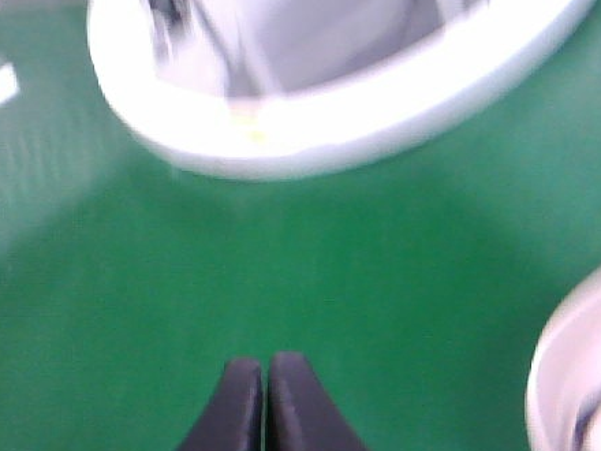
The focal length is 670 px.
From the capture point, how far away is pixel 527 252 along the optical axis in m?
0.47

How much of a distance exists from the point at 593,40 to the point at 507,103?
0.09 m

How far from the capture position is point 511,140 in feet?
1.75

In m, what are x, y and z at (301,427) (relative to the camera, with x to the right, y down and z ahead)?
(0.000, 0.027, 0.089)

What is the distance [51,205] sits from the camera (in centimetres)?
69.5

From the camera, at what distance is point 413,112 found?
54.7 centimetres

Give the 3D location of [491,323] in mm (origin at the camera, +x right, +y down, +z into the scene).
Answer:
(125, 65, 453)

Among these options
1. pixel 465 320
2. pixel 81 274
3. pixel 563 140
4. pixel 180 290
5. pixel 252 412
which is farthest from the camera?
pixel 81 274

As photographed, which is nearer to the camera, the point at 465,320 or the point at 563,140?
the point at 465,320

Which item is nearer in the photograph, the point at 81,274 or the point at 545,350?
the point at 545,350

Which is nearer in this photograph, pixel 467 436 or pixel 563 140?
pixel 467 436

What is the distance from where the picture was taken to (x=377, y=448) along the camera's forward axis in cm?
42.8

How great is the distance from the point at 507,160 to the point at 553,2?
0.448 feet

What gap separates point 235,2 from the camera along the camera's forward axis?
3.303ft

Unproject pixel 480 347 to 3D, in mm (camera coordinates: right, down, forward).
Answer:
(116, 80, 446)

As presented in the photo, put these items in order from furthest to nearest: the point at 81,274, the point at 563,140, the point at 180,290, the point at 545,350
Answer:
the point at 81,274 → the point at 180,290 → the point at 563,140 → the point at 545,350

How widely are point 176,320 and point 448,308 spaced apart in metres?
0.22

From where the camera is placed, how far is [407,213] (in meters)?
0.53

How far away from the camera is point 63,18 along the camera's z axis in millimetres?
914

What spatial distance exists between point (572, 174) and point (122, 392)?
377 millimetres

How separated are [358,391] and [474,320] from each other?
0.298 feet

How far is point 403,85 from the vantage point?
554mm

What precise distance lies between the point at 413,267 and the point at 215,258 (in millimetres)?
173
